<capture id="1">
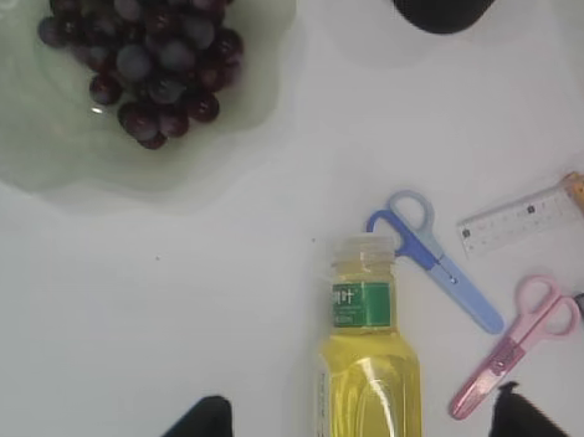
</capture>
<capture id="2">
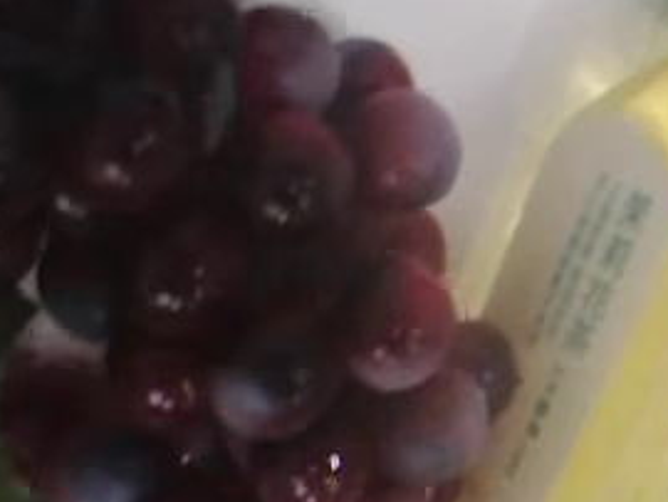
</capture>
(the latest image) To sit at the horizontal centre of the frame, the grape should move left.
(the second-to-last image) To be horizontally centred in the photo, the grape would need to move right.
